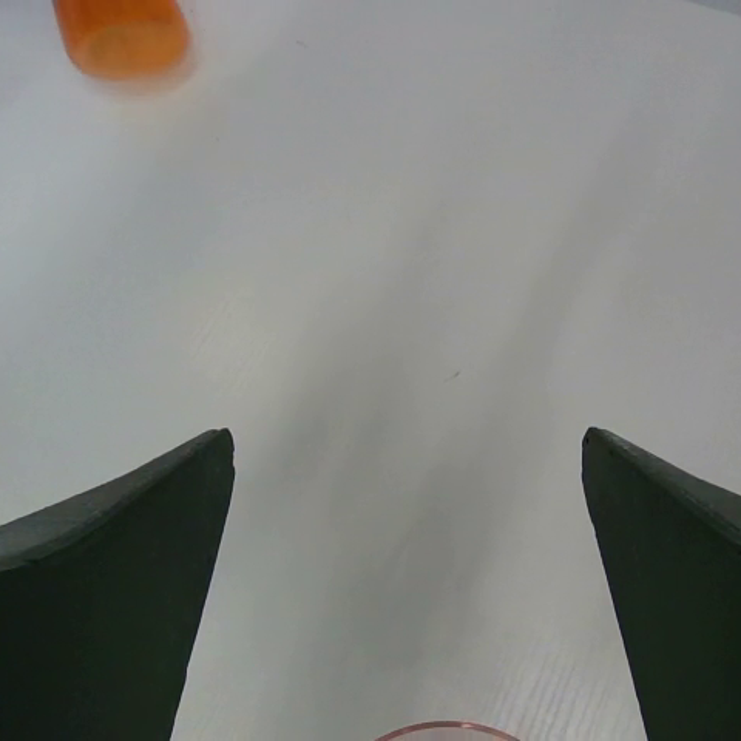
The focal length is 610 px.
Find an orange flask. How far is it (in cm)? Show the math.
Location: (116, 39)
Edges: (64, 40), (189, 40)
Size in pixels = 189 − 64 = 125 px
Real size ≈ 9.0 cm
Depth = focal length × real size / size in pixels = 610 × 9.0 / 125 = 43.9 cm
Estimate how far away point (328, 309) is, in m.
0.383
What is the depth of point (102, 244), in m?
0.410
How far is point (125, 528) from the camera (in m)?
0.094
